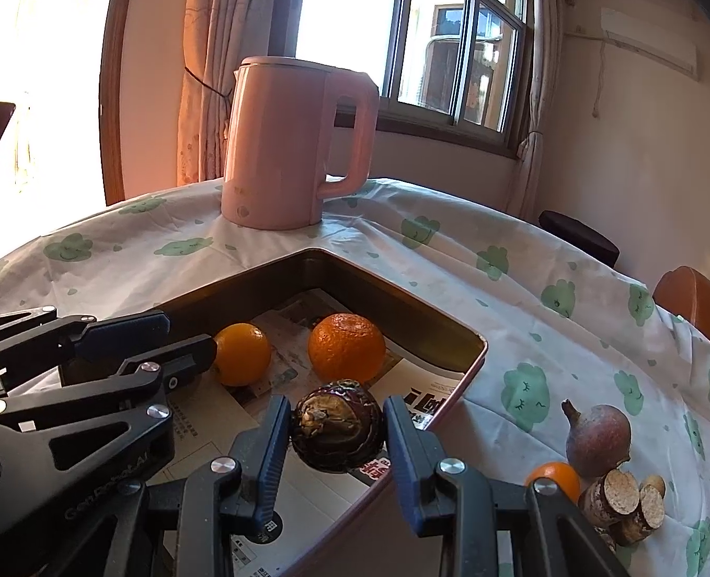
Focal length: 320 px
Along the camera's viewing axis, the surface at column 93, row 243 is 27.7 centimetres out.
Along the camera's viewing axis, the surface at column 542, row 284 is 32.9 centimetres out.
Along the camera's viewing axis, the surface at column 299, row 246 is 34.4 centimetres out.
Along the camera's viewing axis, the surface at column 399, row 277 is 32.1 centimetres out.
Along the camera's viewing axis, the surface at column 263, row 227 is 37.7 centimetres out.
